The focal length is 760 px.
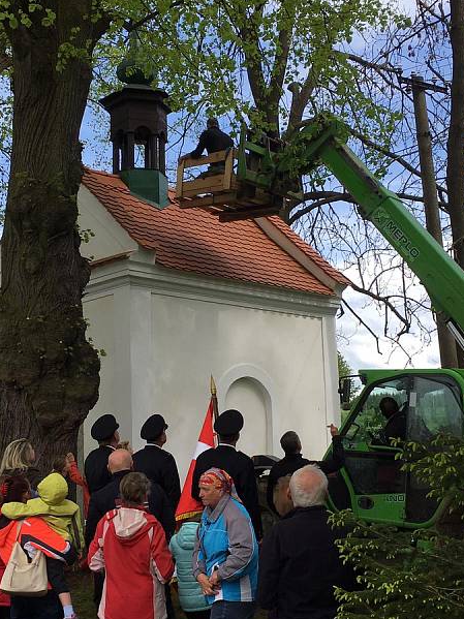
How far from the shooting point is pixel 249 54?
10944 mm

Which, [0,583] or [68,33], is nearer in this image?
[0,583]

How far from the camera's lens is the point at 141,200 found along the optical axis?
1413cm

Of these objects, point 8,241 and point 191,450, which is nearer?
point 8,241

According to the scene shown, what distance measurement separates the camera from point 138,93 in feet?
49.0

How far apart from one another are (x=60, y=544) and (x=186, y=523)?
84cm

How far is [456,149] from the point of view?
46.4ft

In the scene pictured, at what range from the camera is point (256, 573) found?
474cm

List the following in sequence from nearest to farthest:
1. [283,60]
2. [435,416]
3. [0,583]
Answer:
[0,583], [435,416], [283,60]

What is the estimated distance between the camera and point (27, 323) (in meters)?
8.53

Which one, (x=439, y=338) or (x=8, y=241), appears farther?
(x=439, y=338)

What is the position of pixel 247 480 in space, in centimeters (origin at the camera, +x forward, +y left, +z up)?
(629, -13, -142)

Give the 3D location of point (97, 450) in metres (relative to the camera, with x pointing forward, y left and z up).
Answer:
(7.47, 1.33, -1.39)

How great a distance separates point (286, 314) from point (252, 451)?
8.89 feet

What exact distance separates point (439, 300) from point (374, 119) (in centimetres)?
467

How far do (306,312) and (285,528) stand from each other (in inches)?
437

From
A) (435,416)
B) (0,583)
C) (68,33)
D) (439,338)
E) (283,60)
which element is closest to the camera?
(0,583)

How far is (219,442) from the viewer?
6513mm

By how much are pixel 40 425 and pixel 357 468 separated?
11.5 feet

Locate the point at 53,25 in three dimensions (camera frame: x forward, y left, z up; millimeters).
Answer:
(8899, 2075, 3295)

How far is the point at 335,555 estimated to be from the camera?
3.96 meters

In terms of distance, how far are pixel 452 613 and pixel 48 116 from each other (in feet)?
25.0

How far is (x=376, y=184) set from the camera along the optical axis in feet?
28.6
